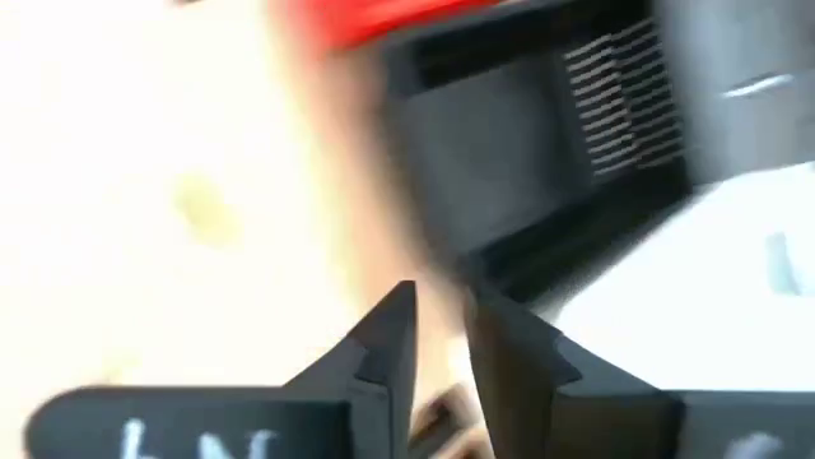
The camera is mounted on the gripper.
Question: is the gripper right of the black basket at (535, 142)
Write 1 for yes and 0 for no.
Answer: 0

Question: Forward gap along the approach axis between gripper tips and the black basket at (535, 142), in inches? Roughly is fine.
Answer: 12 in

